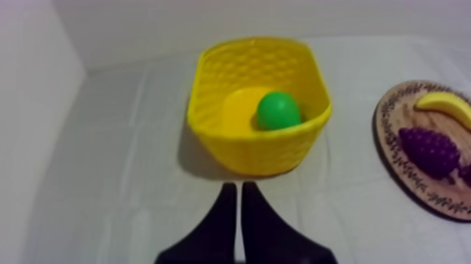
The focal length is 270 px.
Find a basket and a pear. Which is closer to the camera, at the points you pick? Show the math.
Basket: pixel (259, 151), depth ≈ 33.8 cm
Pear: pixel (278, 109), depth ≈ 41.1 cm
Depths: 33.8 < 41.1
Closer to the camera: basket
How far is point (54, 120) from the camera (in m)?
0.53
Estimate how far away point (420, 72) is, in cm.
52.8
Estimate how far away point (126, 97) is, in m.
0.58
